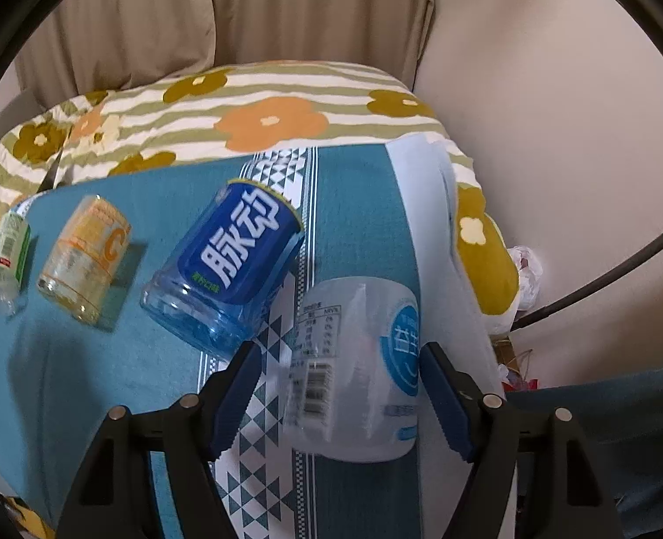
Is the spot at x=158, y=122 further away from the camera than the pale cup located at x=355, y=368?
yes
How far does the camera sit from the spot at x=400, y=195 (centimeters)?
Around 22.9 cm.
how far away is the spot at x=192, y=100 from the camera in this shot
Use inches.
Roughly 26.1 in from the viewpoint.
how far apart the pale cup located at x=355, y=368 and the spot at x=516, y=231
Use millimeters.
I get 684 mm.
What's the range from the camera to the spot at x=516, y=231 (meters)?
The camera is 0.574 m from the spot at x=516, y=231.
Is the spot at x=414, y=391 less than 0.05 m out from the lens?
no
